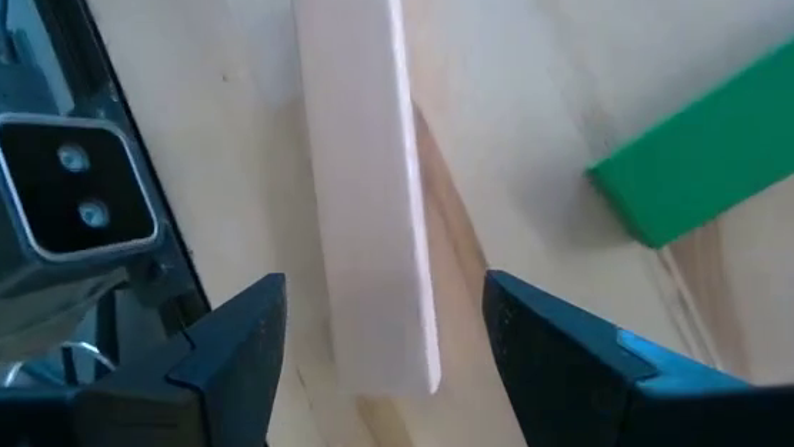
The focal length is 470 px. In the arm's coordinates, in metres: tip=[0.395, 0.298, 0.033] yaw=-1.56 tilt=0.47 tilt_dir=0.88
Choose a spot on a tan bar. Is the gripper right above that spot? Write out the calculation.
Tan bar: at (366, 196)
Where the gripper would land: (411, 272)
Gap right in the image ≈ -0.013 m
Gap up in the image ≈ 0.021 m
Image right, in the arm's axes = (cos(yaw), sin(yaw)) = (cos(-1.56), sin(-1.56)) = (0.011, -1.000)
Image up, in the arm's axes = (-sin(yaw), cos(yaw)) = (1.000, 0.011)
Move = gap right × image right + gap up × image up = -0.013 × (0.011, -1.000) + 0.021 × (1.000, 0.011) = (0.021, 0.013) m
Target = tip + move = (0.395, 0.298) + (0.021, 0.013) = (0.416, 0.311) m
Distance to move = √(0.021² + 0.013²) = 0.025 m
Lined up (within 0.02 m)? 0.025 ≥ 0.02, so no
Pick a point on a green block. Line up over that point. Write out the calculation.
Green block: at (709, 160)
Where the gripper would land: (411, 272)
Gap right in the image ≈ 0.069 m
Gap up in the image ≈ 0.031 m
Image right, in the arm's axes = (cos(yaw), sin(yaw)) = (cos(-1.56), sin(-1.56)) = (0.011, -1.000)
Image up, in the arm's axes = (-sin(yaw), cos(yaw)) = (1.000, 0.011)
Move = gap right × image right + gap up × image up = 0.069 × (0.011, -1.000) + 0.031 × (1.000, 0.011) = (0.032, -0.069) m
Target = tip + move = (0.395, 0.298) + (0.032, -0.069) = (0.427, 0.229) m
Distance to move = √(0.032² + (-0.069)²) = 0.076 m
Lined up before the move (within 0.02 m)? 0.076 ≥ 0.02, so no
